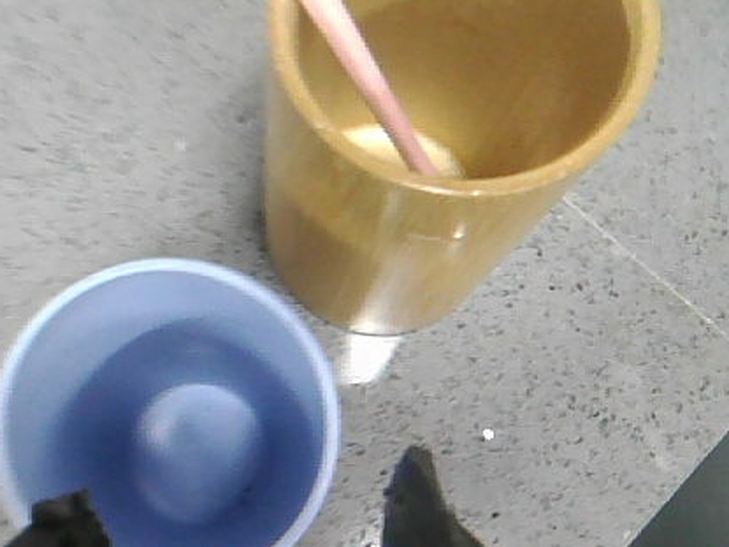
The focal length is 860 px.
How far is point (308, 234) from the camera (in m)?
0.228
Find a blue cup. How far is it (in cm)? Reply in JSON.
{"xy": [169, 389], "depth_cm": 29.7}
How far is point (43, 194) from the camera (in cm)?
31.2
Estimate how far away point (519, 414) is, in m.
0.296
